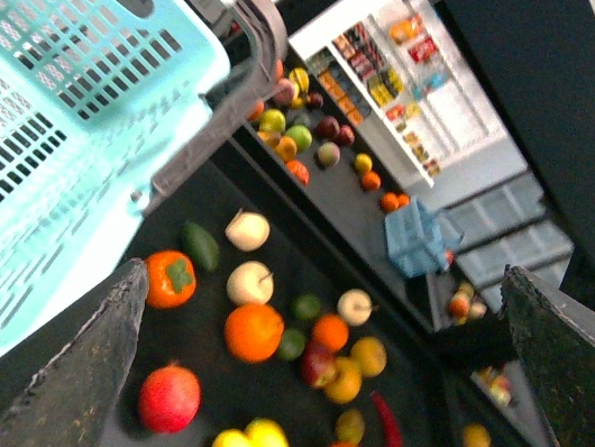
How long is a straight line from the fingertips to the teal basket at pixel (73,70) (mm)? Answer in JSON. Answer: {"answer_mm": 449}
